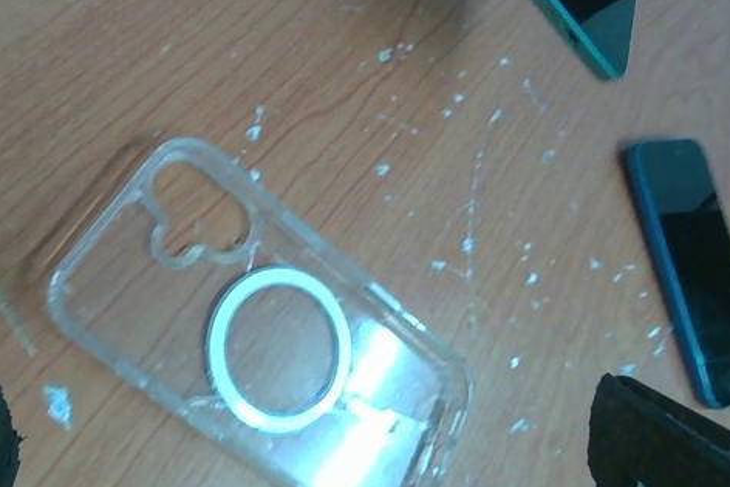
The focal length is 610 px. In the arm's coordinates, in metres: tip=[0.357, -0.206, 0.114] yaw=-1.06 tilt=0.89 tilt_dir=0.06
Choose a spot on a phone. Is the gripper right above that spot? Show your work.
Phone: at (706, 294)
Going straight down, the gripper lands at: (133, 413)
Error right in the picture ~ 0.308 m
Error up in the picture ~ 0.062 m
Picture right, in the arm's axes = (cos(yaw), sin(yaw)) = (cos(-1.06), sin(-1.06)) = (0.489, -0.872)
Picture up, in the arm's axes = (-sin(yaw), cos(yaw)) = (0.872, 0.489)
Move = error right * picture right + error up * picture up = 0.308 * (0.489, -0.872) + 0.062 * (0.872, 0.489) = (0.205, -0.238) m
Goal = tip + move = (0.357, -0.206) + (0.205, -0.238) = (0.562, -0.444) m
Length of the move = sqrt(0.205**2 + (-0.238)**2) = 0.314 m
Lined up (within 0.02 m)? 0.314 >= 0.02, so no
